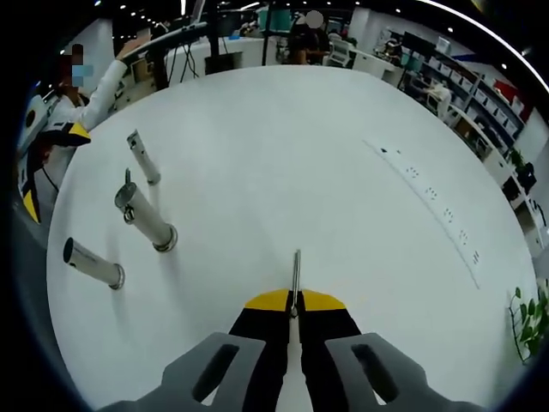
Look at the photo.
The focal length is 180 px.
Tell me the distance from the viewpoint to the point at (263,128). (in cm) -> 23.1 cm
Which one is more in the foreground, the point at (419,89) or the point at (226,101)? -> the point at (226,101)
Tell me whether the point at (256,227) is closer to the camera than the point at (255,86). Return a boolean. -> true
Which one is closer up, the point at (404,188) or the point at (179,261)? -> the point at (179,261)
